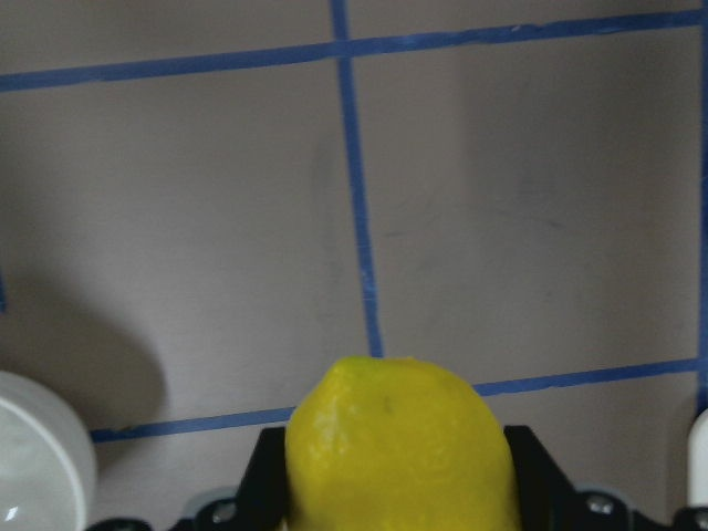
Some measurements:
Q1. What distance separates the point at (x=141, y=444) from the camera (inches)?
A1. 14.3

Q2. Tell me the distance between the camera and the point at (x=558, y=493). [inches]
A2. 4.5

Q3. Depth-wise, which is further back, the point at (x=82, y=315) or the point at (x=263, y=493)?
A3. point at (x=82, y=315)

Q4. From where this photo was taken, how far away is the point at (x=483, y=246) (inches)?
A4. 13.6

Q5. What's the 3D distance the point at (x=141, y=444) to the point at (x=558, y=493) (inches)?
A5. 12.8

Q6. Check whether the distance from the camera to the point at (x=408, y=37) is below 10 inches. Reply YES or NO.
A6. NO

Q7. How far does the point at (x=228, y=148) lie from the point of view of this shot (inches)?
A7. 12.8

Q8. Not the pixel distance, the real one: how far is the point at (x=82, y=315) from the point at (x=228, y=148) (inches)?
A8. 5.8

